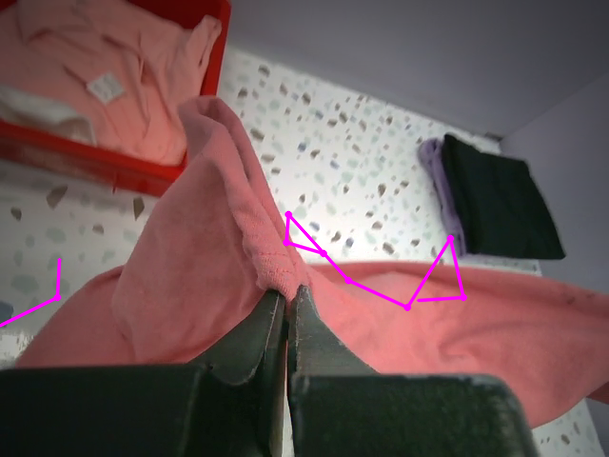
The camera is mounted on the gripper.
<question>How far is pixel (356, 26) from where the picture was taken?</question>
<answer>It's 57.8cm away.</answer>
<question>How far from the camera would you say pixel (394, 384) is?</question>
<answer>About 3.3cm from the camera.</answer>
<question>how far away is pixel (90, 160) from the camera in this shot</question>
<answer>The camera is 31.8cm from pixel (90, 160).</answer>
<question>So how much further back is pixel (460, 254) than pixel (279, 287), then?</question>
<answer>The gap is 49.0cm.</answer>
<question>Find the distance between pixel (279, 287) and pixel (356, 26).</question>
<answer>About 56.8cm, straight-line.</answer>
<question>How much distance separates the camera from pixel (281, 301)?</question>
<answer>Looks like 12.0cm.</answer>
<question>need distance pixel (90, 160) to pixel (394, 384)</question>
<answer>Best guess: 35.5cm.</answer>
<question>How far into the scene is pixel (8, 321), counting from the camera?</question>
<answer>I'd say 30.5cm.</answer>
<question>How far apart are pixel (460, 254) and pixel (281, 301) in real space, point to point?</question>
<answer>I get 56.7cm.</answer>
